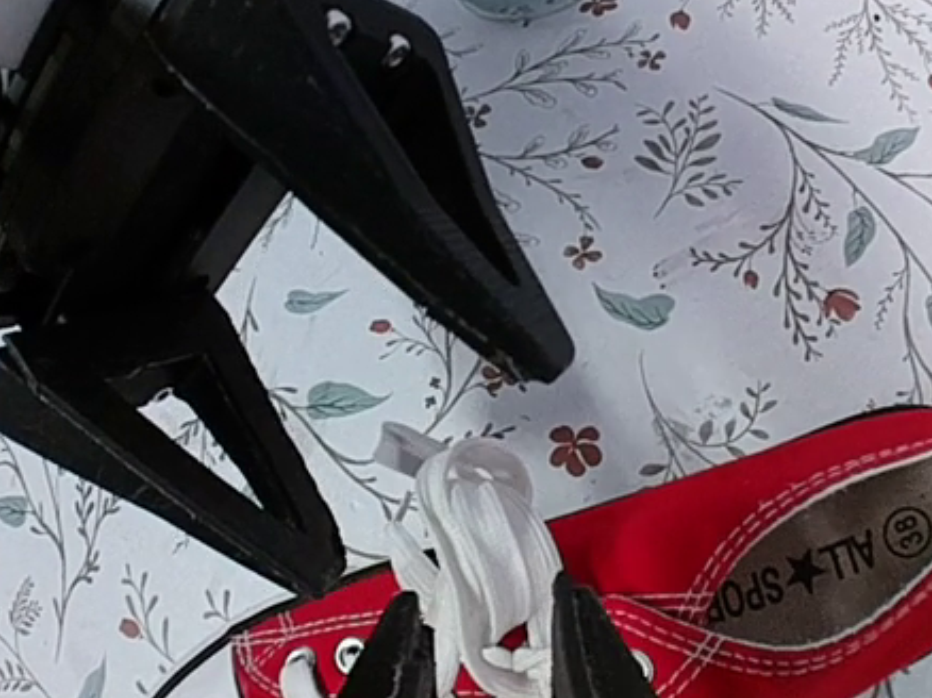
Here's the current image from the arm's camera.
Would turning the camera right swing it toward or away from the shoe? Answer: toward
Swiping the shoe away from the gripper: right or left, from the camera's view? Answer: right
